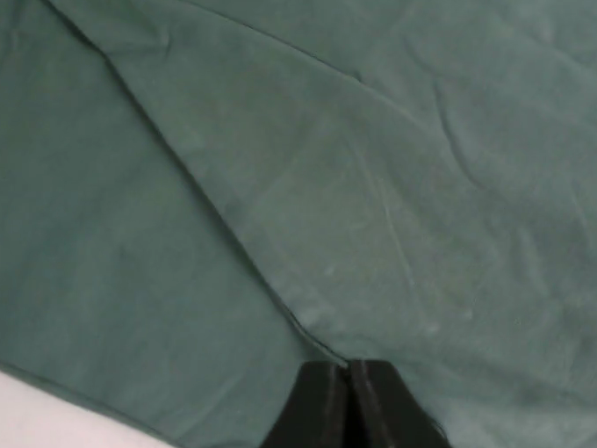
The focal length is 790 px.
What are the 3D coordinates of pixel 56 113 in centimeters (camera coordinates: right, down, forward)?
(-9.6, -4.4, 31.9)

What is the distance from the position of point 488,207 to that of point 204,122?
112 mm

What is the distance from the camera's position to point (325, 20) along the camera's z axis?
1.032ft

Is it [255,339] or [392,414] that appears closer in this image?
[392,414]

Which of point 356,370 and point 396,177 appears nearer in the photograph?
point 356,370

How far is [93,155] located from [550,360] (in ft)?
0.60

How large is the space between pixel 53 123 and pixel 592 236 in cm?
20.7

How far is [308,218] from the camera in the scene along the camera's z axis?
28.8 centimetres

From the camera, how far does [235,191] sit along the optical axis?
11.63 inches

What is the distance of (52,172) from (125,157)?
0.03 meters

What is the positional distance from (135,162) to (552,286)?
15.9 cm

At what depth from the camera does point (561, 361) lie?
26.0cm

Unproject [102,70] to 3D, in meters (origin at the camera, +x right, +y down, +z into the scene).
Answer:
(-0.079, -0.062, 0.322)

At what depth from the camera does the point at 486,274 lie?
0.27 m

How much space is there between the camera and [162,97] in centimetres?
31.3

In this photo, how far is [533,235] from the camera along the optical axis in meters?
0.28

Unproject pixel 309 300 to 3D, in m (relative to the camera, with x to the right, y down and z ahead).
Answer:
(0.004, 0.027, 0.278)

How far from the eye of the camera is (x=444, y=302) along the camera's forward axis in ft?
0.89

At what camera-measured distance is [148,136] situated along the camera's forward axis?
309mm

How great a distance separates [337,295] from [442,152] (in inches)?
2.58
